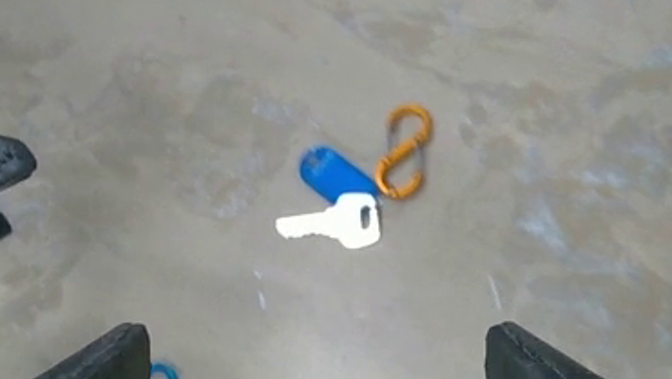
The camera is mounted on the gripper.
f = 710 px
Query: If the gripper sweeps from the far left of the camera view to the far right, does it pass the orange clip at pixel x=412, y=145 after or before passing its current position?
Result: After
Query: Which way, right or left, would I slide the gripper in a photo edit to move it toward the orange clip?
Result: Right
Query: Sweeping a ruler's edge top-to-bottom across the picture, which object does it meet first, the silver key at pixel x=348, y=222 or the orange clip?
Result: The orange clip
